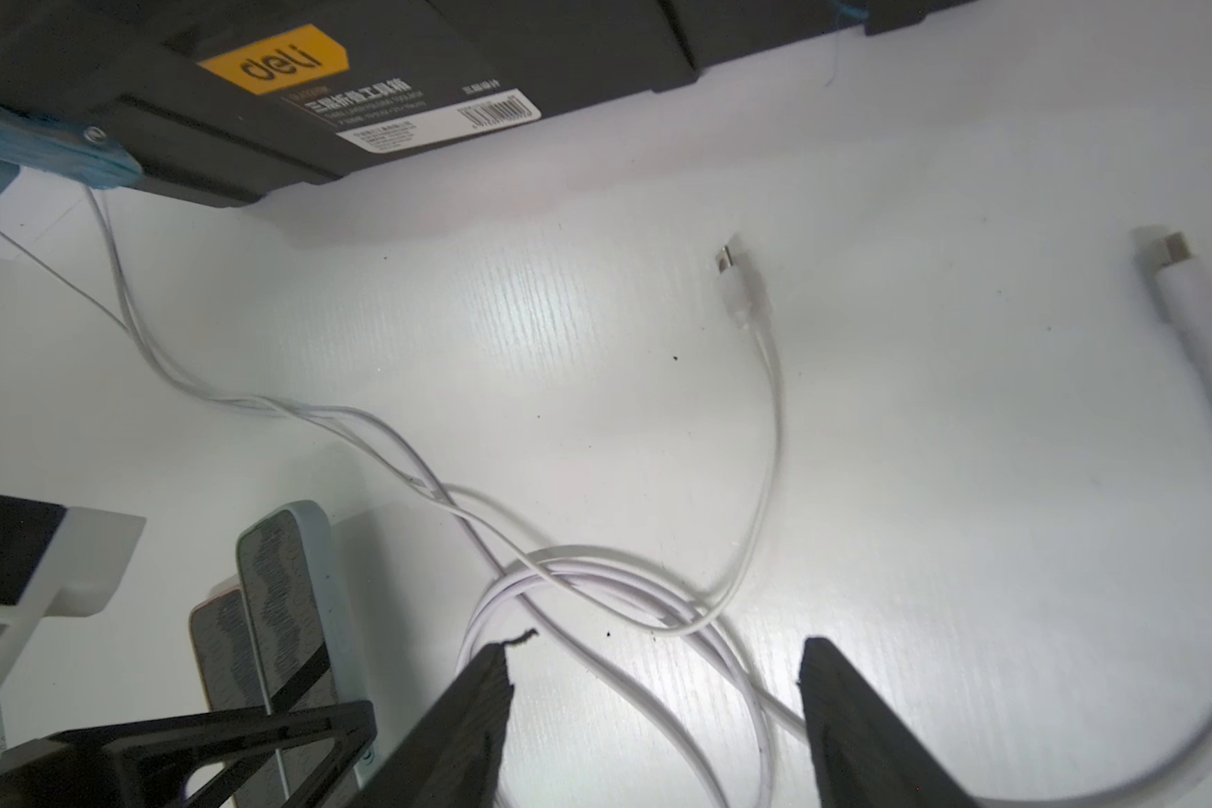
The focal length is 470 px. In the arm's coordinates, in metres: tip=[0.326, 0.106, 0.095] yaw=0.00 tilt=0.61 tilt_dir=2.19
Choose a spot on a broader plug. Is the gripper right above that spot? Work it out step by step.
Broader plug: at (1170, 255)
Going straight down, the gripper lands at: (739, 559)
Error right in the picture: about 0.115 m
Error up in the picture: about 0.088 m
Picture right, in the arm's axes = (cos(yaw), sin(yaw)) = (cos(0.00), sin(0.00)) = (1.000, 0.000)
Picture up, in the arm's axes = (-sin(yaw), cos(yaw)) = (0.000, 1.000)
Move = error right * picture right + error up * picture up = 0.115 * (1.000, 0.000) + 0.088 * (0.000, 1.000) = (0.115, 0.088) m
Target = tip + move = (0.326, 0.106) + (0.115, 0.088) = (0.441, 0.194) m
Length of the move = sqrt(0.115^2 + 0.088^2) = 0.145 m
Lined up (within 0.02 m)? 0.145 >= 0.02, so no
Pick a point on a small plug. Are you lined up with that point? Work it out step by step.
Small plug: at (738, 281)
Going straight down, the gripper lands at: (739, 559)
Error right in the picture: about 0.000 m
Error up in the picture: about 0.092 m
Picture right, in the arm's axes = (cos(yaw), sin(yaw)) = (cos(0.00), sin(0.00)) = (1.000, 0.000)
Picture up, in the arm's axes = (-sin(yaw), cos(yaw)) = (0.000, 1.000)
Move = error right * picture right + error up * picture up = 0.000 * (1.000, 0.000) + 0.092 * (0.000, 1.000) = (0.000, 0.092) m
Target = tip + move = (0.326, 0.106) + (0.000, 0.092) = (0.326, 0.198) m
Length of the move = sqrt(0.000^2 + 0.092^2) = 0.092 m
Lined up (within 0.02 m)? 0.092 >= 0.02, so no
